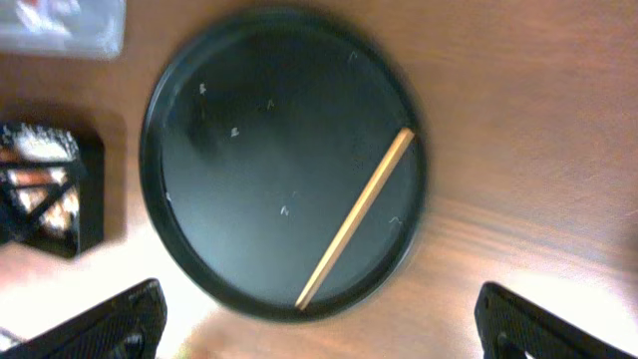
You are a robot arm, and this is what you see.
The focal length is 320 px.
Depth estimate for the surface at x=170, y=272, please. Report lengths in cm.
~45.9 cm
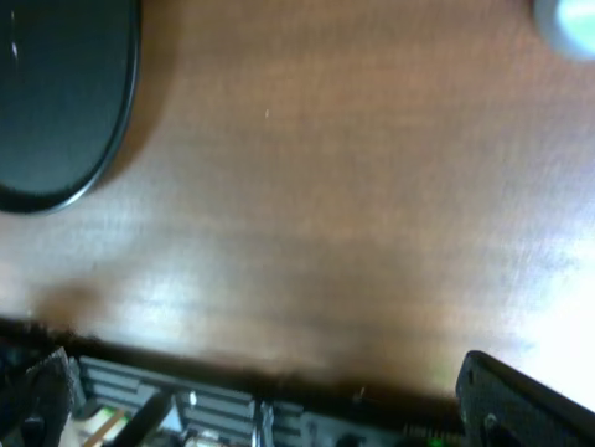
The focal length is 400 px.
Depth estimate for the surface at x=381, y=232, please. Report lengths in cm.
~27.9 cm
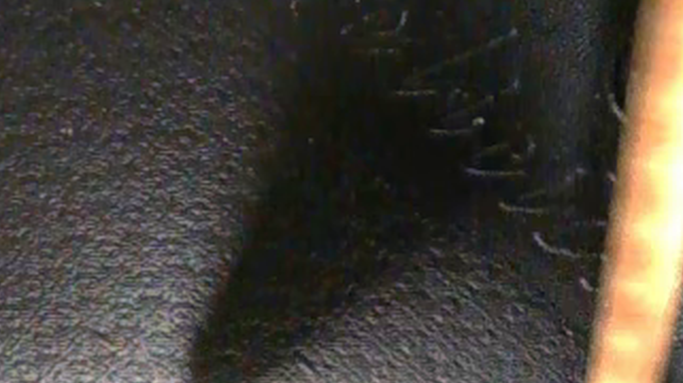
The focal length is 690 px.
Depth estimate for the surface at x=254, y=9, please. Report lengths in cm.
~8.6 cm
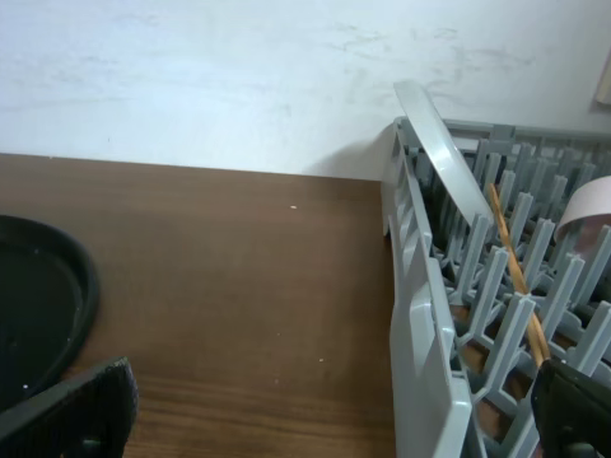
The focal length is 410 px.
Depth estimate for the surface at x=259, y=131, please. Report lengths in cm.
~60.0 cm
